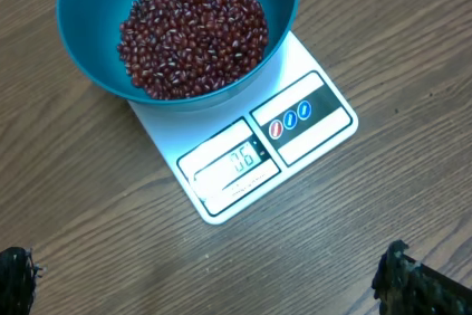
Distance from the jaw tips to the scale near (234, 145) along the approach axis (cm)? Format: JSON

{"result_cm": 19.6}

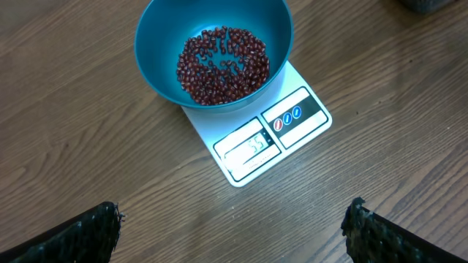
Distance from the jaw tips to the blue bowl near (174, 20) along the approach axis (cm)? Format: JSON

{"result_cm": 25.1}

